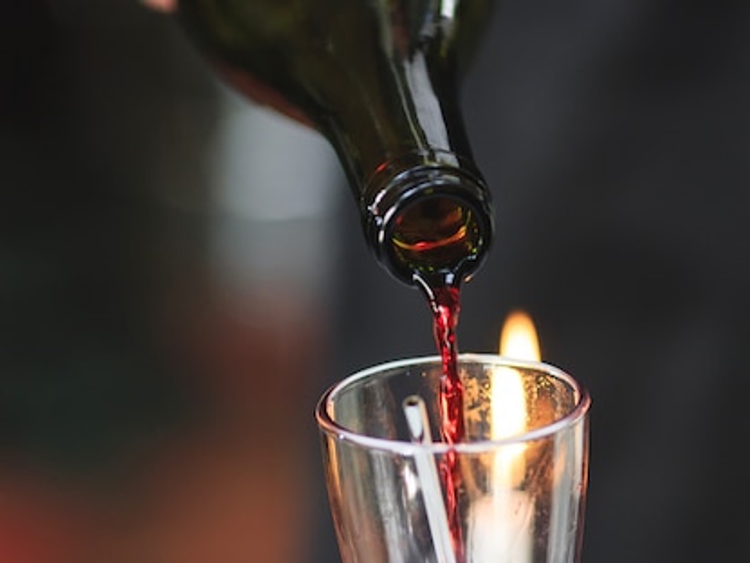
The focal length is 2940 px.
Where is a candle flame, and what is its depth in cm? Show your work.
Location: (511, 379)
Edge pixels: (507, 471), (520, 311)
Size in pixels = sqrt((520 - 507)**2 + (471 - 311)**2) = 161 px
True size ~ 3.9 cm
Depth = focal length * true size / size in pixels = 2940 * 3.9 / 161 = 71.2 cm
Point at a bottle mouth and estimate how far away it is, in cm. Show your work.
Location: (431, 224)
Edge pixels: (368, 228), (491, 221)
Size in pixels = sqrt((491 - 368)**2 + (228 - 221)**2) = 123 px
True size ~ 2.9 cm
Depth = focal length * true size / size in pixels = 2940 * 2.9 / 123 = 69.3 cm
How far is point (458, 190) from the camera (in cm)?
68.3
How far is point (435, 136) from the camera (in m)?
0.715
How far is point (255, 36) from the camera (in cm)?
83.8
